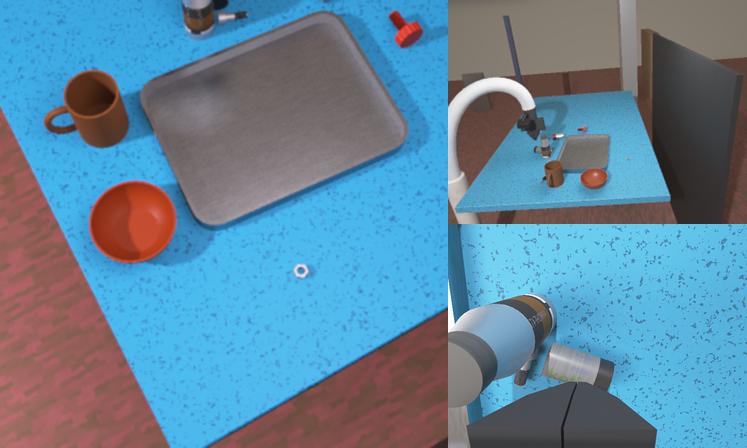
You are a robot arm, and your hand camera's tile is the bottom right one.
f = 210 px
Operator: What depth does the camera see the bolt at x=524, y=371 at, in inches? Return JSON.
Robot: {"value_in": 7.9}
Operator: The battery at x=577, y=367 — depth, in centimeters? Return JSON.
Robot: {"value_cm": 18.1}
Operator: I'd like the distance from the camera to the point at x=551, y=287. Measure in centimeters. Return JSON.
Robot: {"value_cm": 19.1}
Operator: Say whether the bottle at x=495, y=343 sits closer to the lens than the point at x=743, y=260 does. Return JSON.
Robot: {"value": true}
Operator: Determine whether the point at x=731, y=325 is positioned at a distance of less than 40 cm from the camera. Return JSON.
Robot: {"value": true}
